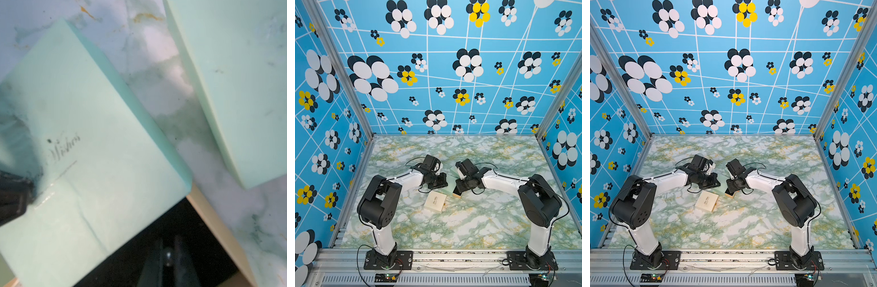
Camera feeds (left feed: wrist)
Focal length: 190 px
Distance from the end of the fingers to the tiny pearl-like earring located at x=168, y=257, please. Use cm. 1.8 centimeters.
